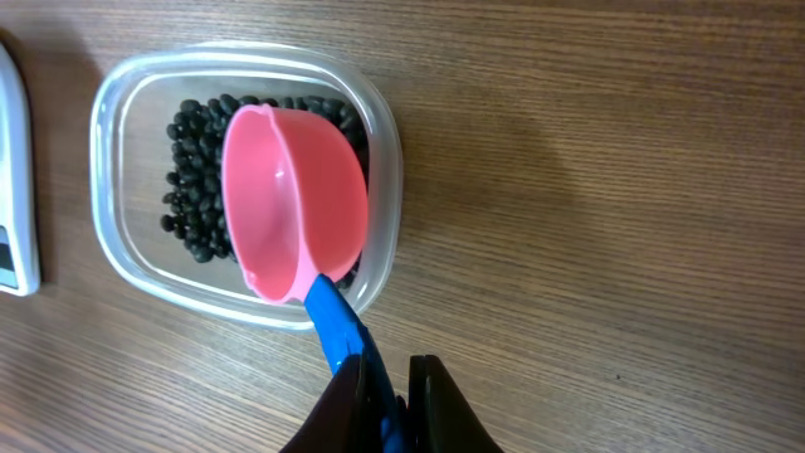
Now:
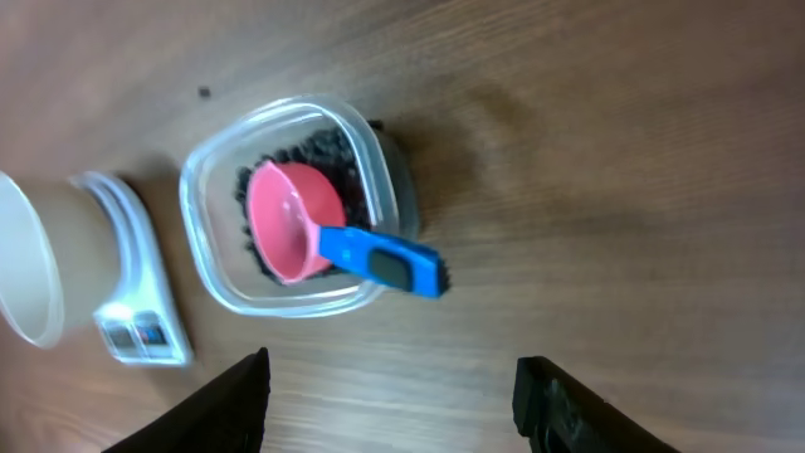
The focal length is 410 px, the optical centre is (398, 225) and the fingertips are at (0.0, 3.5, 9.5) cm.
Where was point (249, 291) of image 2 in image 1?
[153, 255]
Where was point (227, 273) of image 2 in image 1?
[127, 224]
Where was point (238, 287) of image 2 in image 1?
[138, 246]
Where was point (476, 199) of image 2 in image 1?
[466, 238]
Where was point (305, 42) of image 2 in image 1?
out of view
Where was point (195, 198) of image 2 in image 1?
[113, 119]
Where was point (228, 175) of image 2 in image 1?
[169, 104]
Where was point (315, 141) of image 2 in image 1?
[307, 106]
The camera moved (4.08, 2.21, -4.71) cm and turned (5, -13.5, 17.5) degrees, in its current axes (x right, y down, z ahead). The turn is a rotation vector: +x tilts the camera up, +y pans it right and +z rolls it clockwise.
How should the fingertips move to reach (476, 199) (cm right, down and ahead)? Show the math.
Same point in image 1: (466, 238)
Lens distortion: small
With the camera's turn undone = (466, 238) rotated by (-5, 13.5, -17.5) degrees = (577, 238)
Shift in x = 577 - 476 = 101 px
Pixels from centre = 577 - 398 = 179 px
Depth = (focal length * move right - pixels from centre * move ahead) / shift = (410 * 4.08 - 179 * (-4.71)) / 101 = (1672.8 - (-843.09)) / 101 = 2515.89 / 101 = 24.9 cm
Right of the camera = (x - centre x) * depth / focal length = (476 - 398) * 24.9 / 410 = 4.7 cm
Down from the camera = (y - centre y) * depth / focal length = (199 - 225) * 24.9 / 410 = -1.6 cm
Offset = (right, down, depth) - fingertips = (4.7, -1.6, 24.9) - (0.0, 3.5, 9.5) = (4.7, -5.1, 15.4) cm
Between the fingers? no
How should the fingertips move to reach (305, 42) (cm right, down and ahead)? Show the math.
Same point in image 1: out of view, so can't triangulate
Depth by eye ~ 29.3 cm
Right of the camera = (x - centre x) * depth / focal length = (305 - 398) * 29.3 / 410 = -6.6 cm
Down from the camera = (y - centre y) * depth / focal length = (42 - 225) * 29.3 / 410 = -13.1 cm
Offset = (right, down, depth) - fingertips = (-6.6, -13.1, 29.3) - (0.0, 3.5, 9.5) = (-6.6, -16.6, 19.8) cm
Between the fingers? no
